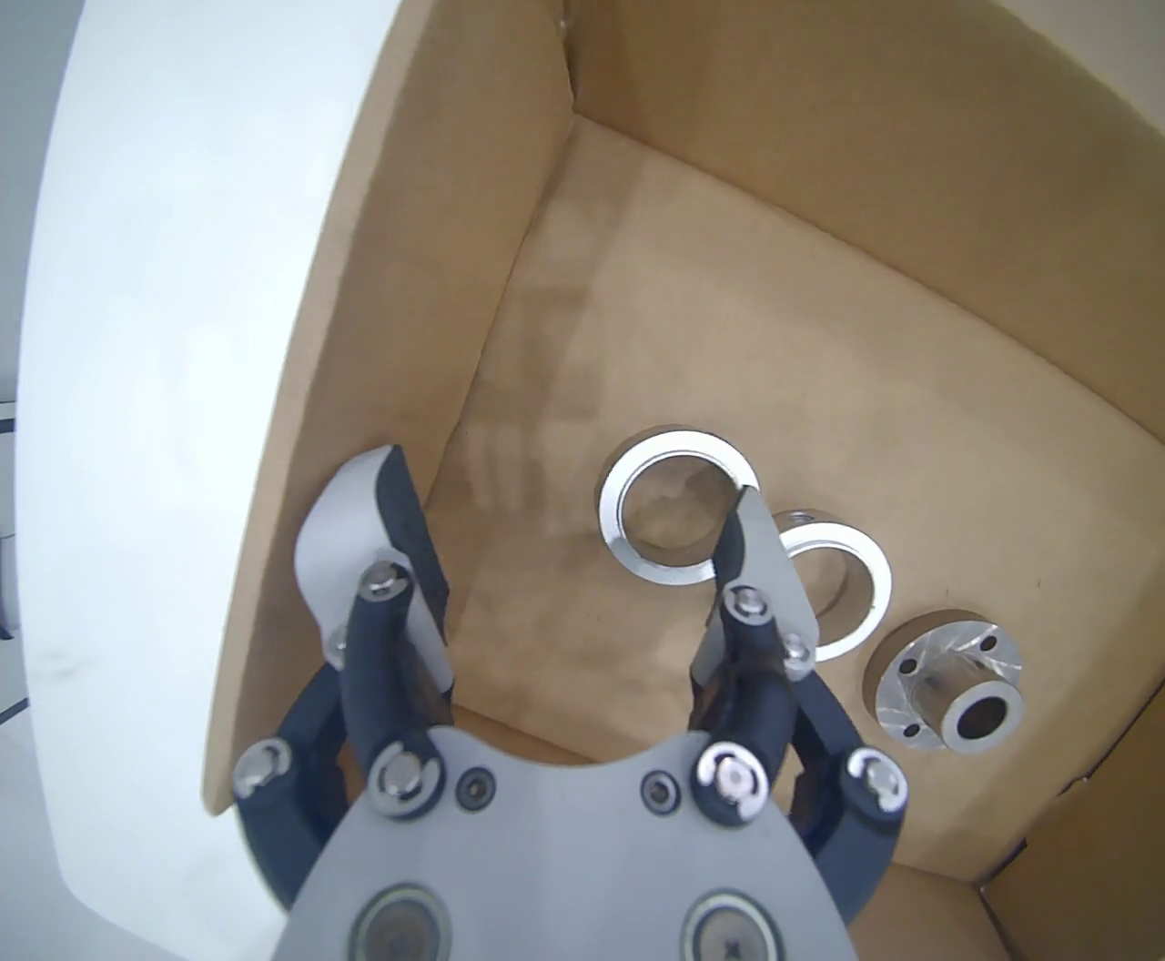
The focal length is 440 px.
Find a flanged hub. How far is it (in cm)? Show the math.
Pixel: (949, 683)
Edge pixels: (939, 612), (947, 748)
Size in pixels = √((947 - 939)² + (748 - 612)²) = 136 px
Physical size ≈ 4.5 cm
Distance from the camera = focal length · physical size / size in pixels = 440 · 4.5 / 136 = 14.6 cm
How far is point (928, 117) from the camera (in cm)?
7.8
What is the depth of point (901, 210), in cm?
10.0
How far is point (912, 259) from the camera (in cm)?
11.3
